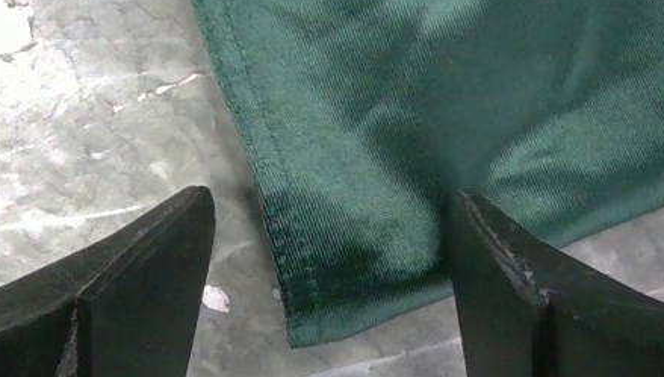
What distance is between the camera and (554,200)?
158mm

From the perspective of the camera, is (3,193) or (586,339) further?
(3,193)

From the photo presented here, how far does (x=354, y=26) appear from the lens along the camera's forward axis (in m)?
0.143

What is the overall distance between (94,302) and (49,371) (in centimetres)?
1.4

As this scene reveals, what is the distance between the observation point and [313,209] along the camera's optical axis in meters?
0.149

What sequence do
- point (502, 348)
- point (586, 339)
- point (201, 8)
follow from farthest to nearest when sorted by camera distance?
1. point (201, 8)
2. point (502, 348)
3. point (586, 339)

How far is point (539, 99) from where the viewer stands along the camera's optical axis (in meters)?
0.152

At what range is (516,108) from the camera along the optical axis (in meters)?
0.151

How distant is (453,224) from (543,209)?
0.034 m

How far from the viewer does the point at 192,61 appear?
0.487ft

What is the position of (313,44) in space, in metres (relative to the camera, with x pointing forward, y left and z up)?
(0.144, 0.004, 0.032)

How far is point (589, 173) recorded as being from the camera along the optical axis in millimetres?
156

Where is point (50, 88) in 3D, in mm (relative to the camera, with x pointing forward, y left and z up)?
(147, 63, 23)

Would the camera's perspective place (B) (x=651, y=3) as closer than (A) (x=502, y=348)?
No

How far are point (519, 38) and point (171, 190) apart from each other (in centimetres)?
8.8

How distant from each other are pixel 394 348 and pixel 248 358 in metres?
0.036

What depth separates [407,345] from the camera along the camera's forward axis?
17.1 cm

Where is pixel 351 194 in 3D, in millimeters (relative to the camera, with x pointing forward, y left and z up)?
(150, -5, -1)

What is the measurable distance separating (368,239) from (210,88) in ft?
0.164

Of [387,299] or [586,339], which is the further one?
[387,299]

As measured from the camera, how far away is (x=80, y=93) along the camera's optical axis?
148mm

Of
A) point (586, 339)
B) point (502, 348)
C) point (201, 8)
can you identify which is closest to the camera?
point (586, 339)

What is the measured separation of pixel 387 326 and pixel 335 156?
0.048 metres
